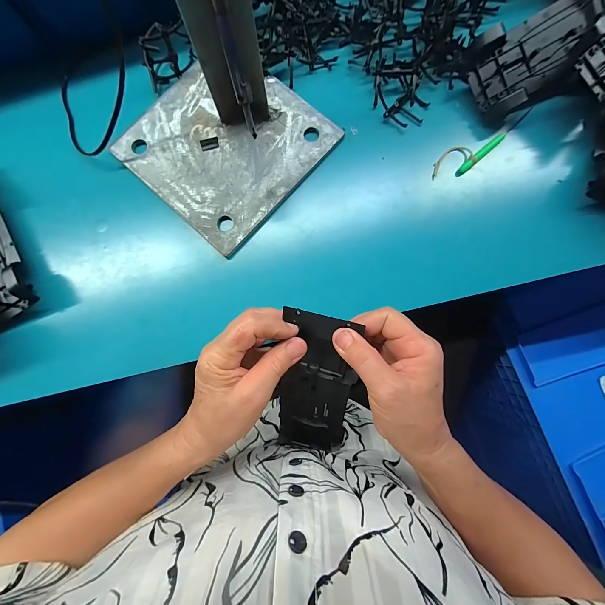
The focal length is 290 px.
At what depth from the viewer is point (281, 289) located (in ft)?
1.063

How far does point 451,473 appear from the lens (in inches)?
8.79

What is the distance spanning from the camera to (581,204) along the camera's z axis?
1.036ft

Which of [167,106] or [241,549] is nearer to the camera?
[241,549]

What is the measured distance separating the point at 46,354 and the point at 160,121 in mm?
294

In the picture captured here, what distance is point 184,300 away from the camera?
12.59 inches

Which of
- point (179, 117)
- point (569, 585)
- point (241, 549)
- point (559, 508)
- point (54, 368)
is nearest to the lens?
point (241, 549)

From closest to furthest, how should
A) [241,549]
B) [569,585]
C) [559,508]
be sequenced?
[241,549] → [569,585] → [559,508]

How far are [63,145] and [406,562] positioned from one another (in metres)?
0.514

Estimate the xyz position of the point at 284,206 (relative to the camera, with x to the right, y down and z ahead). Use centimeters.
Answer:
(-2.1, -10.8, 32.3)

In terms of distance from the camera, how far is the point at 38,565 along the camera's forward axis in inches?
8.77

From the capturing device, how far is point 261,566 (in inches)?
6.99

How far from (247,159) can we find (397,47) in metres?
0.228

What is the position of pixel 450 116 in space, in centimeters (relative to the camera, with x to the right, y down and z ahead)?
(17.2, -21.6, 33.5)

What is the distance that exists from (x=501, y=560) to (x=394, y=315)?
0.715 feet

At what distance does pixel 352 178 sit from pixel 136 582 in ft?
1.257

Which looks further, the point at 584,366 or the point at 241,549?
the point at 584,366

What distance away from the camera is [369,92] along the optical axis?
0.341 metres

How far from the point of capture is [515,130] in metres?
0.329

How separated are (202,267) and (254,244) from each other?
0.210 feet

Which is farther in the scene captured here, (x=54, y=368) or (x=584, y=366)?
(x=584, y=366)

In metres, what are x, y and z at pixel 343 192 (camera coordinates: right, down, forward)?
(0.046, -0.125, 0.327)

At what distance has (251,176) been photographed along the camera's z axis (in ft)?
1.074
